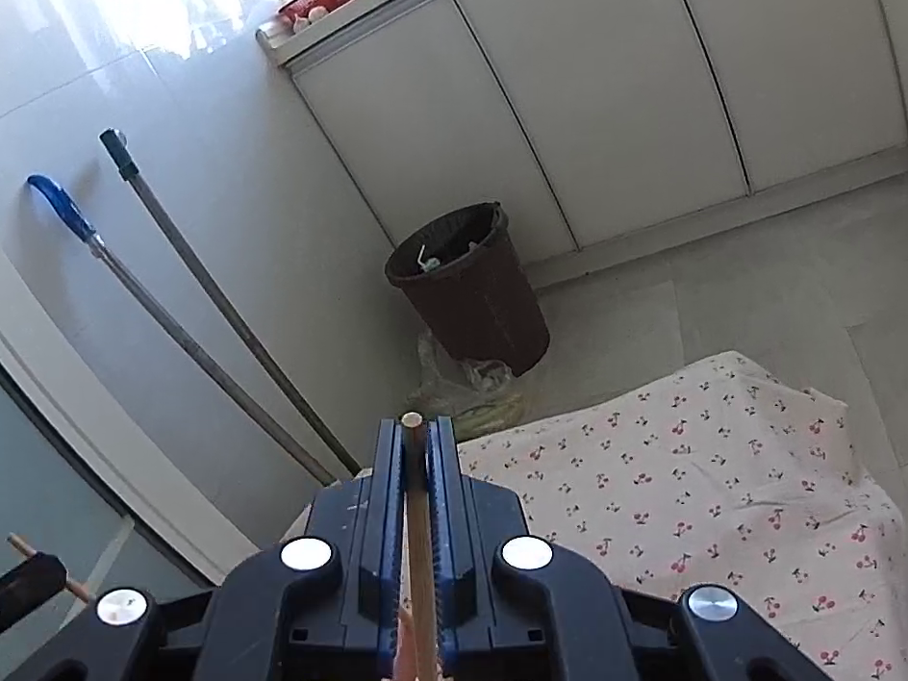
Determine whether the dark brown ribbed plastic bin near [477, 302] is wider than 10 centimeters.
Yes.
What is the distance between the camera and the cherry-print cloth near [728, 475], in centimetres? No need to be exact.
About 45 centimeters.
How far is the dark brown ribbed plastic bin near [477, 302] away from the cherry-print cloth near [728, 475], in centimetres? No need to be exact.
About 68 centimeters.
